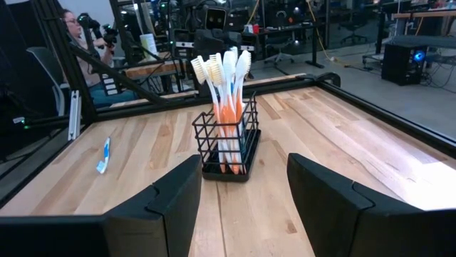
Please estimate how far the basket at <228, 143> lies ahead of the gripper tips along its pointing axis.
Approximately 8.5 inches

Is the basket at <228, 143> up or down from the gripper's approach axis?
Down

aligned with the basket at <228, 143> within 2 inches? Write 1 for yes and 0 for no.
0

